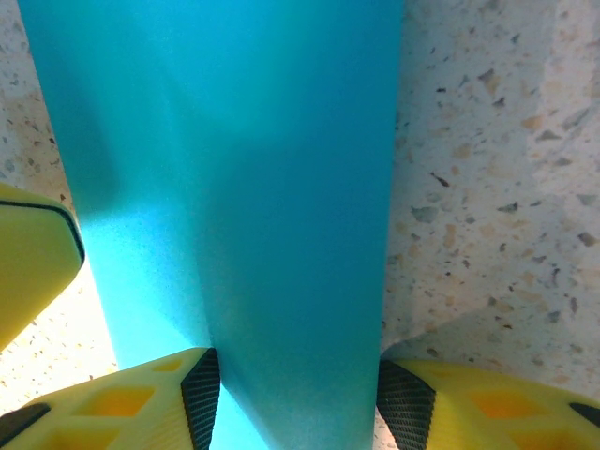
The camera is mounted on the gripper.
<question>Report the depth value at the paper at x=244, y=187. (Unit: inches) Round it. Answer in JSON.</question>
<answer>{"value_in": 3}</answer>
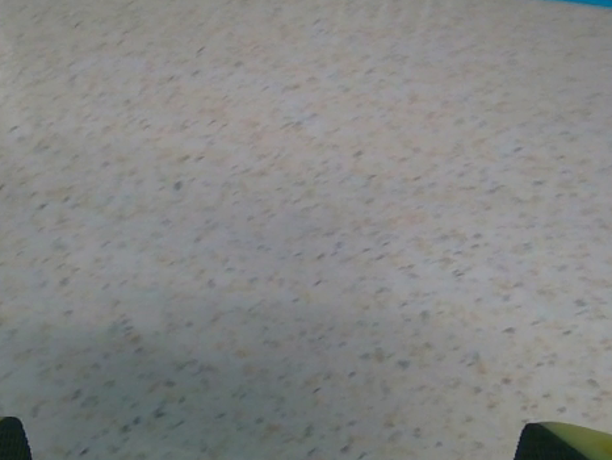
<question>Report the depth value at the speckled beige table at x=264, y=207. (Unit: inches) Round it. Answer in JSON.</question>
<answer>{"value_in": 10}</answer>
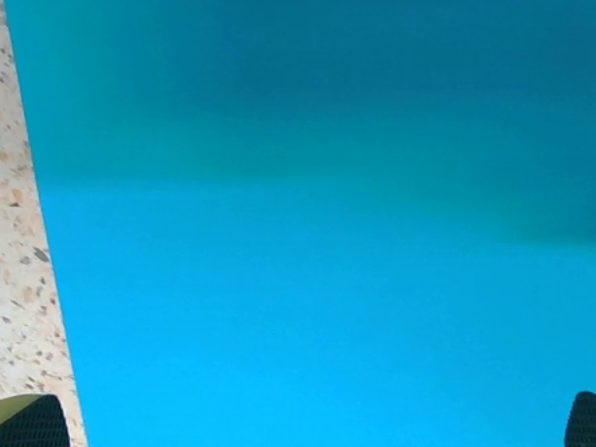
<question>Report the depth value at the cyan sheet at x=348, y=235. (Unit: inches) Round it. Answer in JSON.</question>
<answer>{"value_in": 5}</answer>
